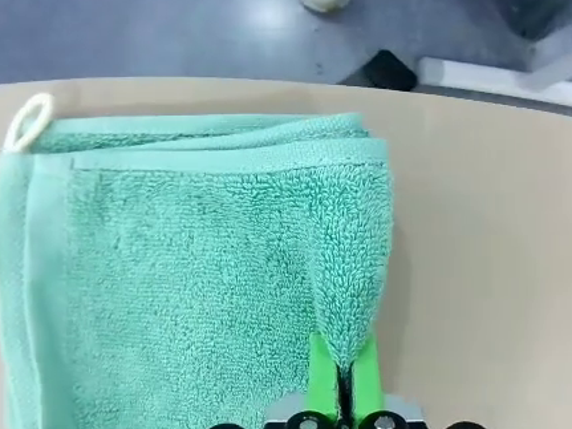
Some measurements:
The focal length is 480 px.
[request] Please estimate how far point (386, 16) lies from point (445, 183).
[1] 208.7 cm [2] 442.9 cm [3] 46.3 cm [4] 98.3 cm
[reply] 4
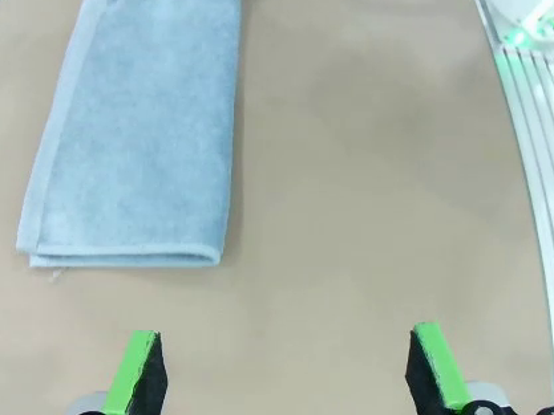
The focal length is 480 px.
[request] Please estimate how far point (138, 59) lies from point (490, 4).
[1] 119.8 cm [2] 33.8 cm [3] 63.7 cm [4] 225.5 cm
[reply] 3
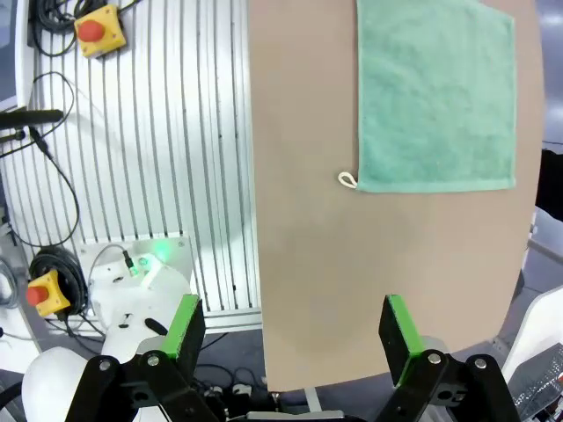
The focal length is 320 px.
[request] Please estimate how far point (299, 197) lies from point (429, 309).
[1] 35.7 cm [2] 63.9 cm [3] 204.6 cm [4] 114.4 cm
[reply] 1
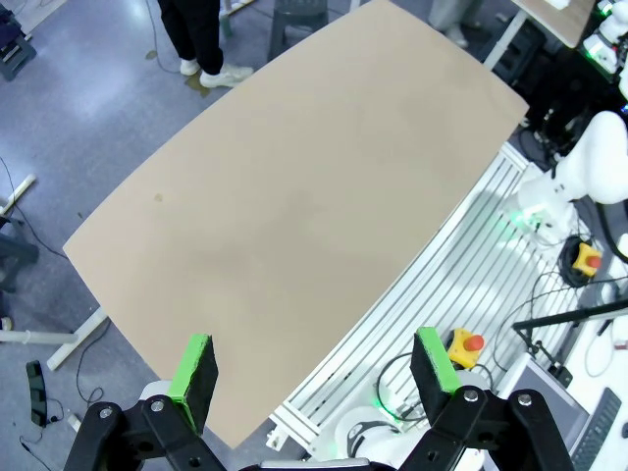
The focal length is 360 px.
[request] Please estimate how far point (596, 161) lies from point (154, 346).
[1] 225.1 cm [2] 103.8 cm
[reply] 2
